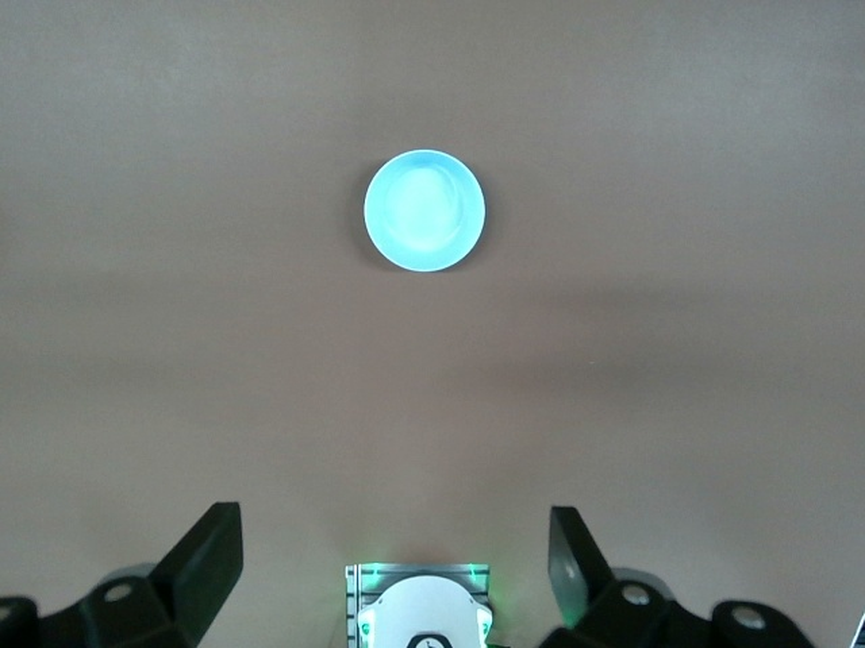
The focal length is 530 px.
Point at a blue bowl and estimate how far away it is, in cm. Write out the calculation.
Pixel: (425, 209)
Endpoints: (425, 150), (425, 270)
Span in the image = 270 - 150 = 120 px
Real span ≈ 12.2 cm
Depth = focal length · real span / span in the image = 530 · 12.2 / 120 = 53.9 cm
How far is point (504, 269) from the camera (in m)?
0.588
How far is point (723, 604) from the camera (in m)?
0.101
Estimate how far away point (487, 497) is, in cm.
67.8
